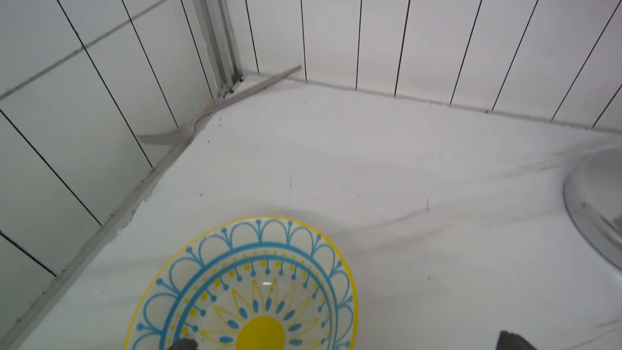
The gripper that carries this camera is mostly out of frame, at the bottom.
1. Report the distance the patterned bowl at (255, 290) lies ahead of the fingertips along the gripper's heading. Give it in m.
0.095 m.
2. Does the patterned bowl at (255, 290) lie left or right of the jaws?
Left, that's it.
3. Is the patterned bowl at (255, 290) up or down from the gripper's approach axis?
Shift down.
